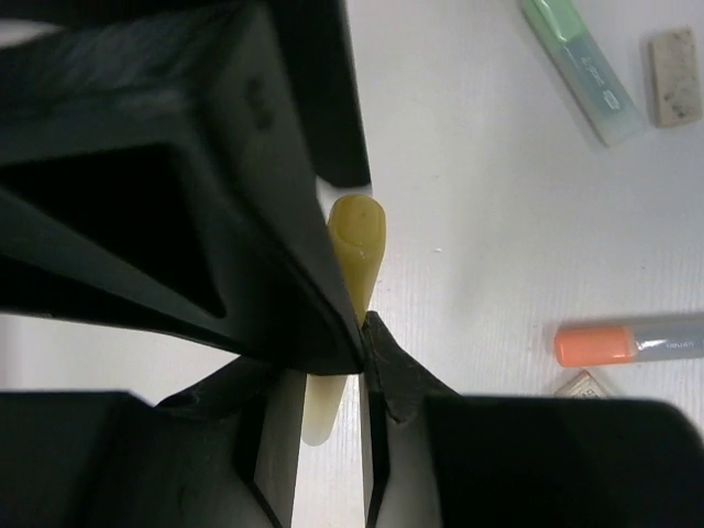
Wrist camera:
[request] Compare the depth of point 108,440 and point 473,35; which is closer to the camera?
(A) point 473,35 (B) point 108,440
[reply] B
[request] How far into the scene is point 477,110, counting from the camera?
(A) 43.7 centimeters (B) 29.9 centimeters (C) 20.4 centimeters (D) 64.0 centimeters
[reply] B
[request] How far into the scene is point 392,273, counting from the camera?
(A) 15.5 centimeters (B) 32.7 centimeters (C) 7.4 centimeters (D) 3.5 centimeters
[reply] B
